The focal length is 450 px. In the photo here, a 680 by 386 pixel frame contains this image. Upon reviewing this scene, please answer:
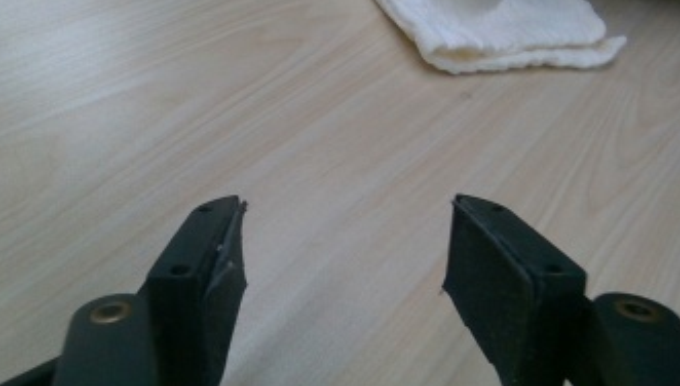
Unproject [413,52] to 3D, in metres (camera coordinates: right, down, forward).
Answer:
(0.042, -0.080, 0.260)

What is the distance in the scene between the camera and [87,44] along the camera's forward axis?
0.704 ft

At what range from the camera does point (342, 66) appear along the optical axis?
0.241 m

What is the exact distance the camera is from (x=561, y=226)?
20.1cm

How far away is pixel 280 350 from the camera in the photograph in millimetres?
145

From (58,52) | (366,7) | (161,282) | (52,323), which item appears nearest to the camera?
(161,282)

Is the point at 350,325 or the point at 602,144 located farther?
the point at 602,144

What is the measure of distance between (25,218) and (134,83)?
0.082m

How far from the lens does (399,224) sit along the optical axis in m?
0.186

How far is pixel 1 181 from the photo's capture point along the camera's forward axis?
0.527ft

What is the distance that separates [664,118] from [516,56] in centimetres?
8.8

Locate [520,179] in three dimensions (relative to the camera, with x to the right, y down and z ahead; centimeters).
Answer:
(8.3, -0.6, 21.5)

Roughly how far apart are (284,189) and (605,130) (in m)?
0.179

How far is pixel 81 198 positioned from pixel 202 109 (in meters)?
0.067

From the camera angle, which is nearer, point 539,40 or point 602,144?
point 602,144

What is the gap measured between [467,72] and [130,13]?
189mm

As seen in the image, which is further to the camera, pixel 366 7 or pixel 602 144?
pixel 366 7

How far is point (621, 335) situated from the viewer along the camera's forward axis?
0.064m

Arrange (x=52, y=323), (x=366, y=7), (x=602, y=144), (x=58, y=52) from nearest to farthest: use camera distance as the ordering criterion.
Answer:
(x=52, y=323)
(x=58, y=52)
(x=602, y=144)
(x=366, y=7)

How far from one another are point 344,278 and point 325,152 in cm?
6.2

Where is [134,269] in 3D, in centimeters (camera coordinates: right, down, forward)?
(-7.3, 2.7, 15.1)

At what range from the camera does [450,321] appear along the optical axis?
164mm

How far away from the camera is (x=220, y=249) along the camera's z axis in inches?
3.28
